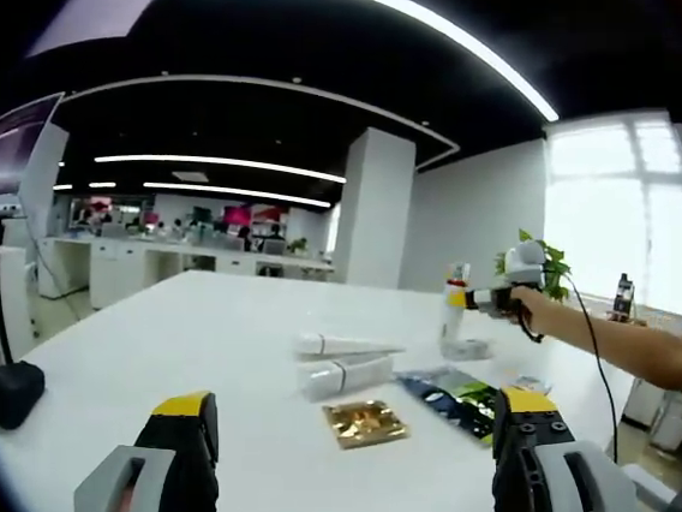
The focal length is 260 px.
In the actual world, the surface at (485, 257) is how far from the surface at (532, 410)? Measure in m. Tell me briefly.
My estimate is 2.88 meters.
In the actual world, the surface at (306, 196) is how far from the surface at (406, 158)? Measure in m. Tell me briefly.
My estimate is 2.31 meters.
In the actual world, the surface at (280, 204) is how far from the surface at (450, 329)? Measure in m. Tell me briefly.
My estimate is 4.77 meters.
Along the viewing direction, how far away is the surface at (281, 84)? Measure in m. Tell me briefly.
About 2.23 meters from the camera.
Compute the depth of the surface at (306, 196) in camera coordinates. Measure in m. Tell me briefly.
Close to 4.89 meters.
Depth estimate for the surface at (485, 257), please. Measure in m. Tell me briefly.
It's roughly 2.50 meters from the lens.
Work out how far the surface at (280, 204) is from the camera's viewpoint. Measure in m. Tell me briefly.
It's 4.84 meters away.
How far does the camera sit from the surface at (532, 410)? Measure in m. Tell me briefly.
Looks like 0.07 meters.
